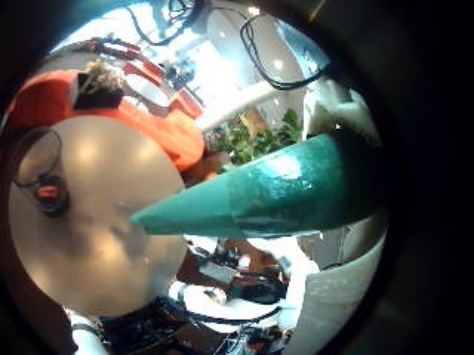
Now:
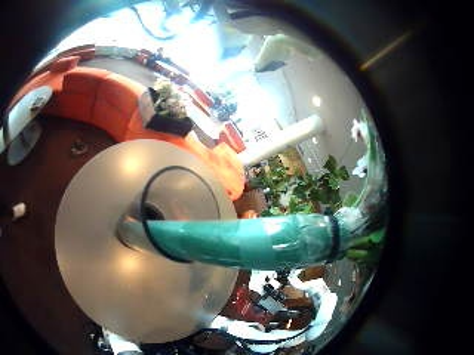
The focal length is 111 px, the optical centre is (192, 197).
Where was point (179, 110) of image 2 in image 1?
[110, 83]
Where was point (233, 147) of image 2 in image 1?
[188, 113]
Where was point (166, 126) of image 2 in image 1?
[95, 102]
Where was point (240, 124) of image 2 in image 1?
[200, 91]
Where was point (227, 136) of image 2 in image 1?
[181, 104]
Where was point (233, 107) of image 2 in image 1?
[189, 74]
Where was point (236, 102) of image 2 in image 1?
[192, 70]
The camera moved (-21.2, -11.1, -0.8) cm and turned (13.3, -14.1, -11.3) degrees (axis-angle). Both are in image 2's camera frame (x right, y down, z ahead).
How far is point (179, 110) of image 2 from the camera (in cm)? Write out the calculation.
Match in image 1: (110, 83)
Lens distortion: too large to triangulate
Estimated depth ~ 78.7 cm
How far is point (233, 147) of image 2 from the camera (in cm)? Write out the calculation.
Match in image 1: (188, 113)
Lens distortion: too large to triangulate
Estimated depth ~ 307.4 cm
